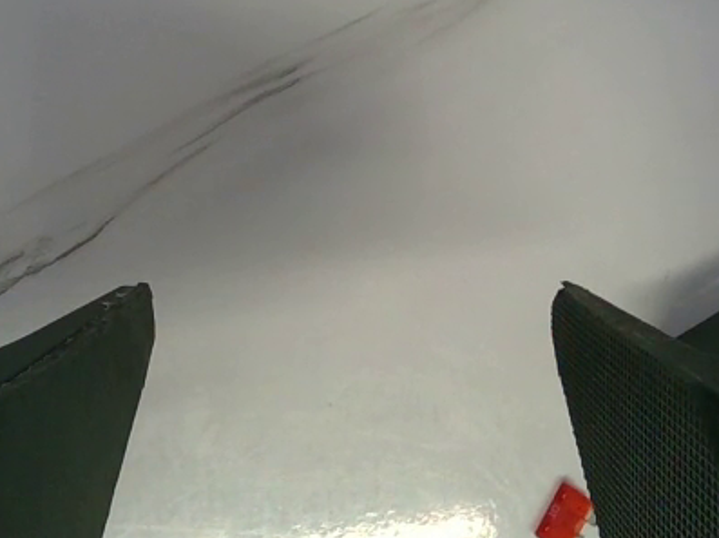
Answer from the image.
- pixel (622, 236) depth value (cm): 22.9
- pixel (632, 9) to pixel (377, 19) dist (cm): 9.0
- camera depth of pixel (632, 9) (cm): 22.3
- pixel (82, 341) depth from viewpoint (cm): 12.0
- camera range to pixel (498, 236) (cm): 21.2
